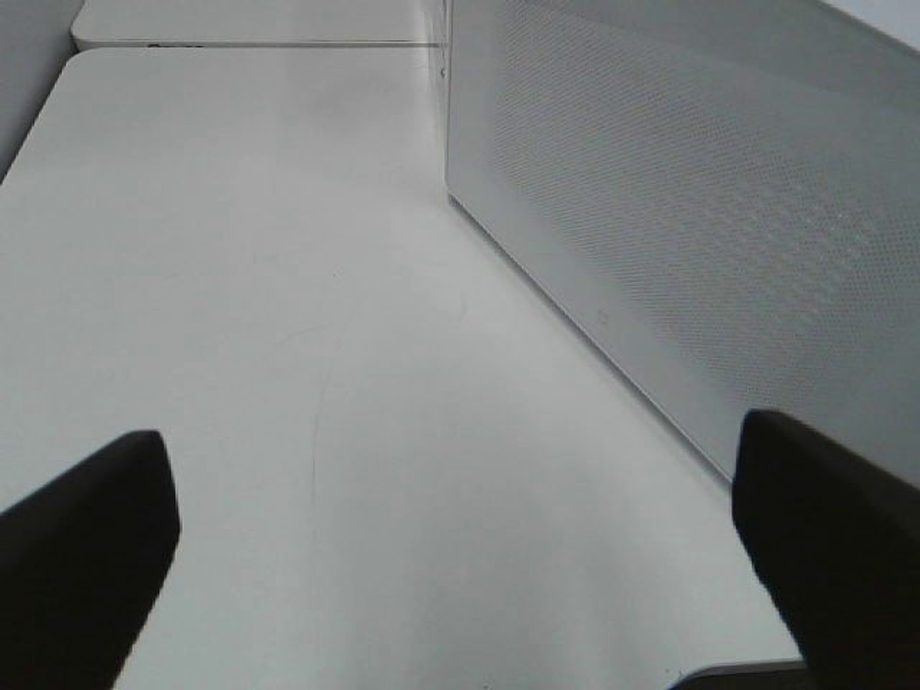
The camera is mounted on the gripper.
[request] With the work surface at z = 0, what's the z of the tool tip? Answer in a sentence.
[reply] To bring its tips level with the work surface, the hand must descend 250 millimetres.
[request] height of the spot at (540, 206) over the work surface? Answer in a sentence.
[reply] Relative to the work surface, the height of the spot at (540, 206) is 73 millimetres.
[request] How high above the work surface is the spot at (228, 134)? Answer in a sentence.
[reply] Measured up from the work surface, the spot at (228, 134) is at 0 millimetres.
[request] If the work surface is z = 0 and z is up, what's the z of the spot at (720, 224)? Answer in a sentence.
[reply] Measured up from the work surface, the spot at (720, 224) is at 149 millimetres.
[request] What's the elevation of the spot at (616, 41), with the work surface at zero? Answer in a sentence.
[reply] Relative to the work surface, the height of the spot at (616, 41) is 196 millimetres.
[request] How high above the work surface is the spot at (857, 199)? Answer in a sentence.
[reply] Relative to the work surface, the height of the spot at (857, 199) is 198 millimetres.
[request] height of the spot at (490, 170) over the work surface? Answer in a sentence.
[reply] Measured up from the work surface, the spot at (490, 170) is at 65 millimetres.
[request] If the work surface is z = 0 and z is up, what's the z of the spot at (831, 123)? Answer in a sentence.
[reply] The spot at (831, 123) is 217 millimetres above the work surface.
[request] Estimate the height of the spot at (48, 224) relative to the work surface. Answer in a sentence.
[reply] The spot at (48, 224) is 0 millimetres above the work surface.
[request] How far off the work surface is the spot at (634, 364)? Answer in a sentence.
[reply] The spot at (634, 364) is 23 millimetres above the work surface.
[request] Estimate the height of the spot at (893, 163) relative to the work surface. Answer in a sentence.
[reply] Measured up from the work surface, the spot at (893, 163) is at 217 millimetres.
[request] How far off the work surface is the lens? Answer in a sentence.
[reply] The camera is 363 millimetres above the work surface.
